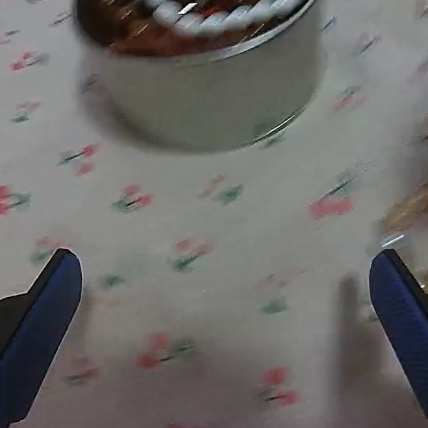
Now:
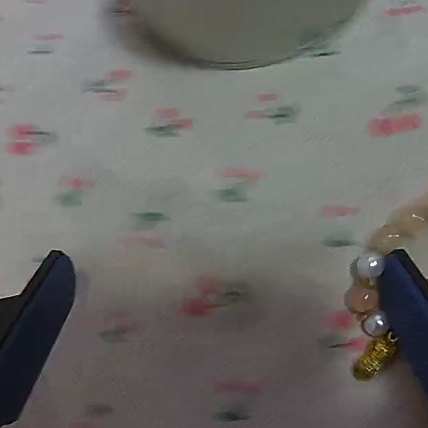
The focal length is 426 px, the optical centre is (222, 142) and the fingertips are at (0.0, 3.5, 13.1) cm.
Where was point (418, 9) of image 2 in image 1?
[366, 100]
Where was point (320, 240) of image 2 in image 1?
[263, 306]
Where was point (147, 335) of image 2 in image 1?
[106, 382]
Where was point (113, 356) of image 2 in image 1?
[75, 398]
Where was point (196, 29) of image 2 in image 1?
[161, 116]
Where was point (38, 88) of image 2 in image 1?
[16, 153]
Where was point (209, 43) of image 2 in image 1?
[171, 129]
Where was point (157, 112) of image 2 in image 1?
[122, 187]
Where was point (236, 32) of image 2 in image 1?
[196, 121]
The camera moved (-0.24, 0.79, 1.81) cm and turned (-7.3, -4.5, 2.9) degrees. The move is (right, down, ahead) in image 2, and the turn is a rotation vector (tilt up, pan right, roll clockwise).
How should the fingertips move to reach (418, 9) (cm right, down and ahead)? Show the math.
Same point in image 1: (366, 100)
Lens distortion: too large to triangulate
Depth ≈ 13.3 cm
Right of the camera ≈ 6.9 cm
Down from the camera ≈ -4.7 cm
Offset = (right, down, depth) − fingertips = (6.9, -4.7, 13.3) − (0.0, 3.5, 13.1) = (6.9, -8.2, 0.2) cm
Between the fingers? no
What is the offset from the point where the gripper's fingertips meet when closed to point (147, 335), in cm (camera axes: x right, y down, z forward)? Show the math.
Same point in image 1: (106, 382)
Lens distortion: too large to triangulate
Depth ≈ 11.5 cm
Right of the camera ≈ -2.2 cm
Down from the camera ≈ 5.7 cm
Offset = (right, down, depth) − fingertips = (-2.2, 5.7, 11.5) − (0.0, 3.5, 13.1) = (-2.2, 2.2, -1.6) cm
Between the fingers? maybe
